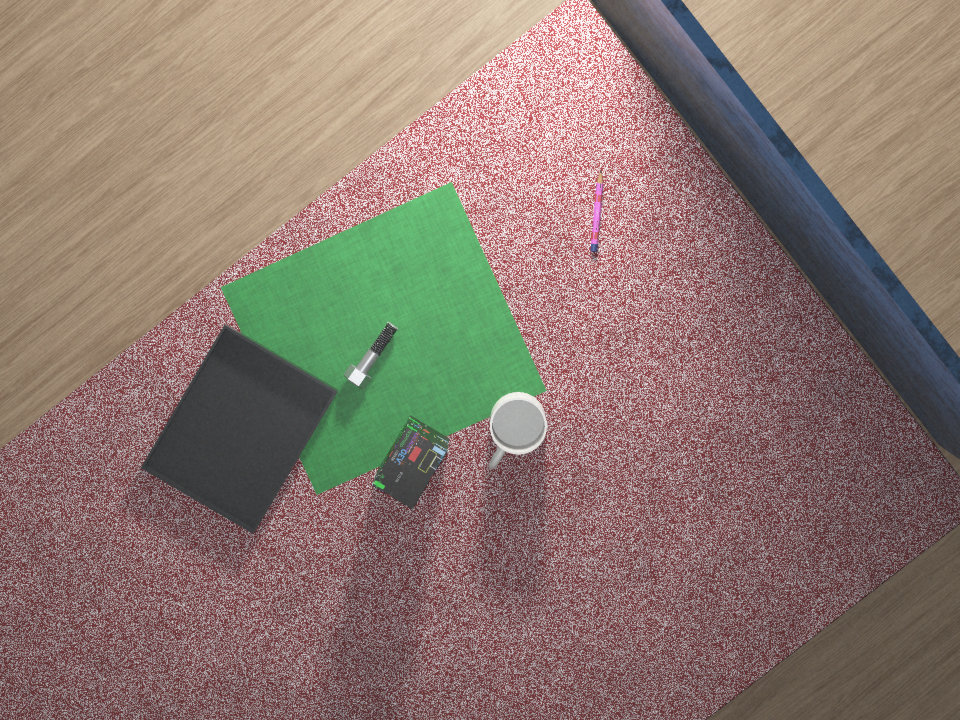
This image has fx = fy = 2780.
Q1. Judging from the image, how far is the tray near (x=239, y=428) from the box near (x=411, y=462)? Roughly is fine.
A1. 1 foot

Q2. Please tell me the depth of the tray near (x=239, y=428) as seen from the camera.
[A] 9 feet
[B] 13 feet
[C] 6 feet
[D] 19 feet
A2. B

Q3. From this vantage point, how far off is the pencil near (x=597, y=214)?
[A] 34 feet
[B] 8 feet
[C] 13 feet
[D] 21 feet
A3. C

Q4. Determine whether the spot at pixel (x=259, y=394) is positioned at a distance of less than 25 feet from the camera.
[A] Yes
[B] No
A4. A

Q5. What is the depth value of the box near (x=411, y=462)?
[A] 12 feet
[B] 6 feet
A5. A

